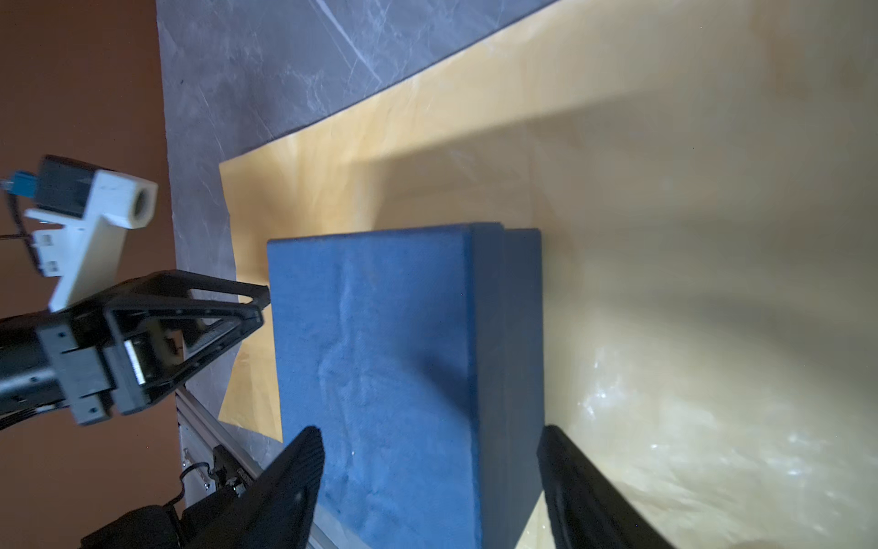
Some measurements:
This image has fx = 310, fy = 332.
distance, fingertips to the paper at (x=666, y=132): 0.141 metres.
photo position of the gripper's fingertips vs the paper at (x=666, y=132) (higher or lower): Lower.
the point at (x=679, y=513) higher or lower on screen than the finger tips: Lower.
